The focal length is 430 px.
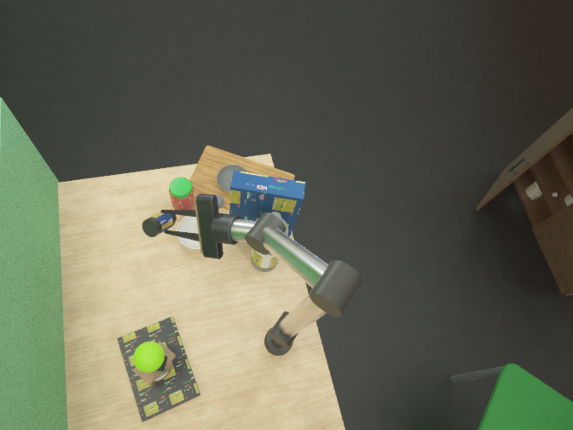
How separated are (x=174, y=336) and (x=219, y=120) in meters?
1.557

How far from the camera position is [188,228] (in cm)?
136.7

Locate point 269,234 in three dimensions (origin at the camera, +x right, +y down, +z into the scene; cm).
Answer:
(-3.3, 3.8, 86.2)

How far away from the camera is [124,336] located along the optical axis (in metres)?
1.192

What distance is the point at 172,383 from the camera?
3.798 ft

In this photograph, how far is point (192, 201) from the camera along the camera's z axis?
135.6 centimetres

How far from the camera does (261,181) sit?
44.35 inches

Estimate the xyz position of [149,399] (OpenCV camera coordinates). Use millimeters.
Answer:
(-359, 484, 1134)

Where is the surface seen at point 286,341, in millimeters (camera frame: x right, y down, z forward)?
(1, 310, 1055)

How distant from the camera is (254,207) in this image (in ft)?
3.926

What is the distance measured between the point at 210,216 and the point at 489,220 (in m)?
1.999

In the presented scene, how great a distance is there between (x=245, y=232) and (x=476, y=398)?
168.1cm

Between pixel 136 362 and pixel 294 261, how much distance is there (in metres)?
0.530

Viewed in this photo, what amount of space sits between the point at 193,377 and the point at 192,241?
0.401 m

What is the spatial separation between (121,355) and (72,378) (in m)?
0.131

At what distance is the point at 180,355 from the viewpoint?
1.190 m

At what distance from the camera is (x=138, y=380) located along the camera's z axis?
1150 mm

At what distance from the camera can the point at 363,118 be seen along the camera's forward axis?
264.0 centimetres
